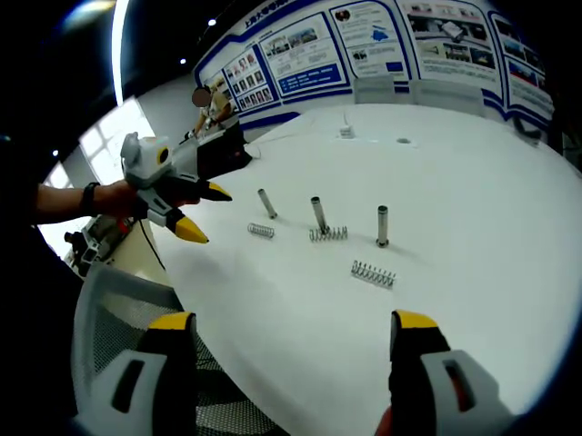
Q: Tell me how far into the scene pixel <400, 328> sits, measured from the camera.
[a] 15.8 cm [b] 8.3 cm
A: b
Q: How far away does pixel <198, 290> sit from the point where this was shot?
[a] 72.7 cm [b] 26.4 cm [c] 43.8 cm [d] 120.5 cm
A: b
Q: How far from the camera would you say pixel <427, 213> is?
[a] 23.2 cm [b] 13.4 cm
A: a
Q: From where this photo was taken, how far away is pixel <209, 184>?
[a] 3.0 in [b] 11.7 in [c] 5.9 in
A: b
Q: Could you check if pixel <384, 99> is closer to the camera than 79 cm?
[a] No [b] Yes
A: a
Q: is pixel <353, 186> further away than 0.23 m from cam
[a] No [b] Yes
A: b
